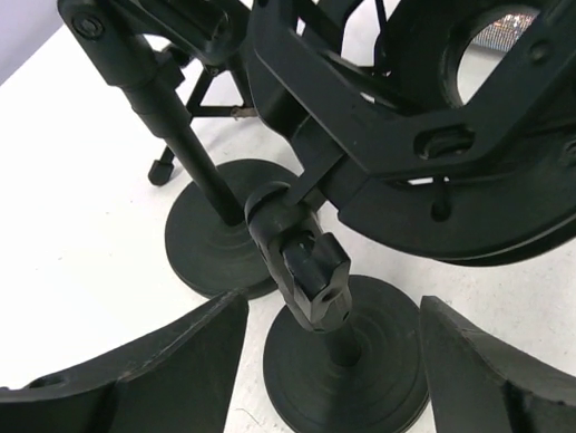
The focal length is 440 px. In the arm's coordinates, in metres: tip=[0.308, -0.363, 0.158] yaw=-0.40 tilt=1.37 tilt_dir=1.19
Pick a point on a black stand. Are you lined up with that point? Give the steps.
Black stand: pixel (345, 387)
Where the gripper would land if lowered straight down: (330, 303)
Error right in the picture ≈ -0.011 m (measured parallel to the ground, though from here the point appears right of the landing spot)
Error up in the picture ≈ -0.004 m
Picture right, in the arm's axes = (cos(yaw), sin(yaw)) = (cos(-0.40), sin(-0.40)) = (0.921, -0.389)
Picture up, in the arm's axes = (-sin(yaw), cos(yaw)) = (0.389, 0.921)
Move = error right * picture right + error up * picture up = -0.011 * (0.921, -0.389) + (-0.004) * (0.389, 0.921) = (-0.012, 0.001) m
New position = tip + move = (0.308, -0.363) + (-0.012, 0.001) = (0.296, -0.362) m
Distance to move = sqrt((-0.012)^2 + 0.001^2) = 0.012 m
Lined up (within 0.02 m)? 0.012 < 0.02, so yes
